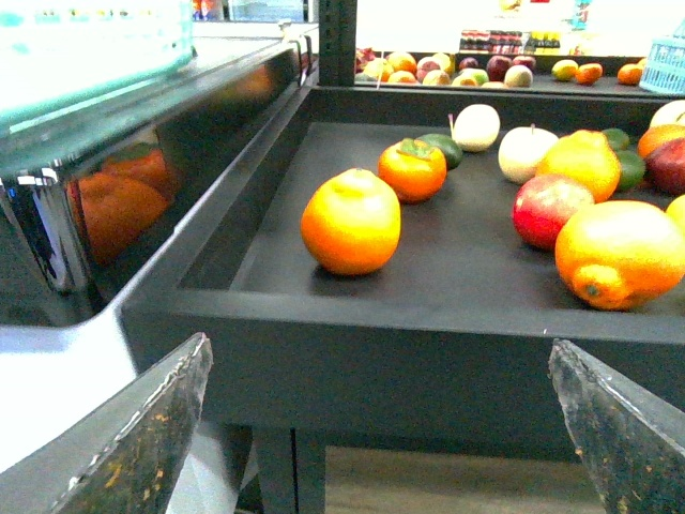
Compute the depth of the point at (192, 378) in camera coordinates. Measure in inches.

Looks like 3.5 in.

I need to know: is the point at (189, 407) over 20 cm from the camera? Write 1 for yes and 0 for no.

0

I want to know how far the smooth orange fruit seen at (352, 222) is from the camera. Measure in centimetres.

It's roughly 35.3 cm from the lens.

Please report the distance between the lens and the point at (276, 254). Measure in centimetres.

Roughly 40.6 cm.

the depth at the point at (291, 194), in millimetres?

Roughly 541 mm.

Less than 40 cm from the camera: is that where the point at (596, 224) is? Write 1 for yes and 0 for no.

1

